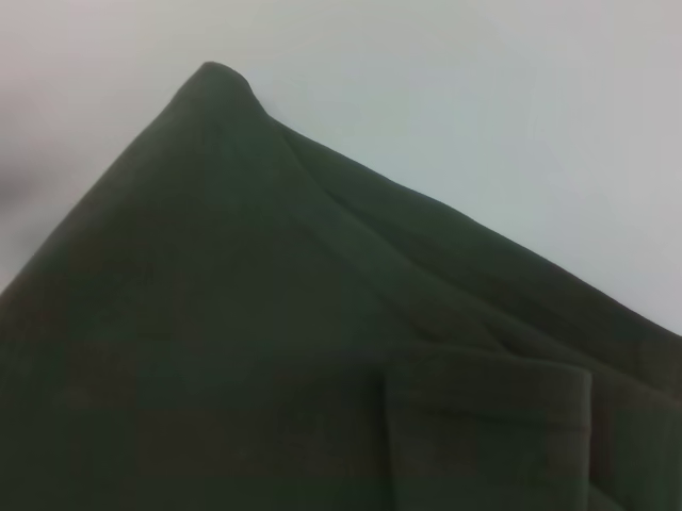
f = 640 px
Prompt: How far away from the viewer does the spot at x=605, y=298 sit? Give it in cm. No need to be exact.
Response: 27 cm

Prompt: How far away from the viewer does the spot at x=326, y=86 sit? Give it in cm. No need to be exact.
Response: 29 cm

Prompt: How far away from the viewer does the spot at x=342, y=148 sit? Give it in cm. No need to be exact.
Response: 28 cm

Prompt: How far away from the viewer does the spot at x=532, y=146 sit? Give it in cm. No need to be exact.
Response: 30 cm

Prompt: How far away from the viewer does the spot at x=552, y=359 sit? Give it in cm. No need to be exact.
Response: 25 cm

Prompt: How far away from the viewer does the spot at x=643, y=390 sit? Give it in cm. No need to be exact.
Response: 25 cm

